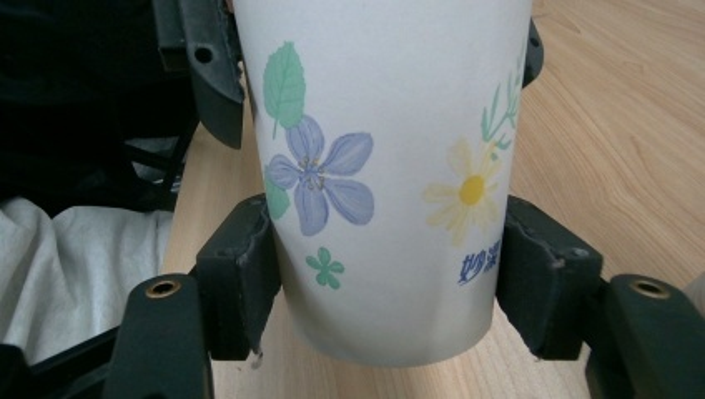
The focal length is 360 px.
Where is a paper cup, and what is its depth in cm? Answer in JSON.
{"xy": [384, 78], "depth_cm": 5.7}
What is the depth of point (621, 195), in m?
0.229
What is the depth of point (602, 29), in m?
0.356
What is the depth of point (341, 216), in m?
0.067
